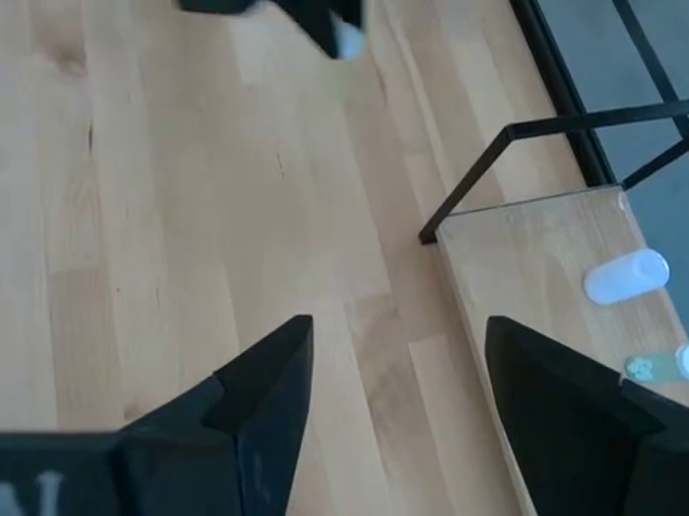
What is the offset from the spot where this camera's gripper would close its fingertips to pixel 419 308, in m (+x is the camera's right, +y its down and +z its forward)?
(0.056, 0.028, 0.314)

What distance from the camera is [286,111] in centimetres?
46.5

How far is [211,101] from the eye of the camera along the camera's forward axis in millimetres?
456

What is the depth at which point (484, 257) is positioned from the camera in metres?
0.400

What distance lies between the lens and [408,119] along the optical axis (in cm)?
48.5

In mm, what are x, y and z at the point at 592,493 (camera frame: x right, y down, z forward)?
(36, 34, 67)

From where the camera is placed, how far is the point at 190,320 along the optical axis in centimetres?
39.0

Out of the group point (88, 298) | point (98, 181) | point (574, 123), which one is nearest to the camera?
point (574, 123)

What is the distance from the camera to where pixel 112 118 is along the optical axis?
43.4 cm

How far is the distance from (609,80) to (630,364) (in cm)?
169.3

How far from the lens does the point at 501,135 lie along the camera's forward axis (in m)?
0.285

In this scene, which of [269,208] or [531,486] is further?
[269,208]

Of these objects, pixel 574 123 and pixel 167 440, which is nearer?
pixel 167 440

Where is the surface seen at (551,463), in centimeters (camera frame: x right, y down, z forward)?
(3.5, 3.5, 7.8)

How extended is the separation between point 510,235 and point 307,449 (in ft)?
0.814

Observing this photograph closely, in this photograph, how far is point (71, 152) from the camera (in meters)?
0.418

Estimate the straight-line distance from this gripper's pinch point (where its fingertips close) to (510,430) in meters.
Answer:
0.031

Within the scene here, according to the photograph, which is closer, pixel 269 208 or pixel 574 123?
pixel 574 123

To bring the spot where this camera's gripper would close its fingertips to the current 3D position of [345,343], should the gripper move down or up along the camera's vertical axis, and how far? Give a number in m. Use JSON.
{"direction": "down", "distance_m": 0.055}

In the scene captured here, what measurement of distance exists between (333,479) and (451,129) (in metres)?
0.353

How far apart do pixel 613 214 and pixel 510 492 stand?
0.875 ft

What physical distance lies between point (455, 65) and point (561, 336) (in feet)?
1.031

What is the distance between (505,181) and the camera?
0.479m

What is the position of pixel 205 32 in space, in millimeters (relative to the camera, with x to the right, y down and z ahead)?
(-142, -231, 479)

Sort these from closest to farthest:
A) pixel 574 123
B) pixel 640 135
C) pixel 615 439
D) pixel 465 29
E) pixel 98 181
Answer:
pixel 615 439 → pixel 574 123 → pixel 98 181 → pixel 465 29 → pixel 640 135

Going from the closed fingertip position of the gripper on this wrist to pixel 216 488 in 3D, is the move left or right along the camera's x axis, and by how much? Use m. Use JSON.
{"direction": "left", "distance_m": 0.026}

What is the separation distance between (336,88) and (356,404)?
312 millimetres
